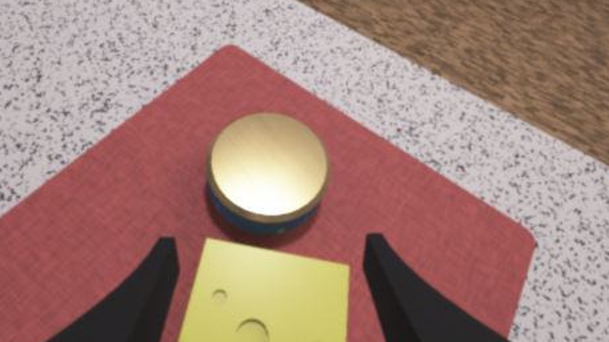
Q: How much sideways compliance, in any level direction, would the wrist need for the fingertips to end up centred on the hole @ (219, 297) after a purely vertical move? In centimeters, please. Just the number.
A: 2
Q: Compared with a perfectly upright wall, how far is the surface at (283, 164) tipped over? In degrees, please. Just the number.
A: 90
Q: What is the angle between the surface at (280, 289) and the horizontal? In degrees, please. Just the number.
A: 0
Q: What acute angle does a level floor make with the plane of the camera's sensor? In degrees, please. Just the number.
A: 29
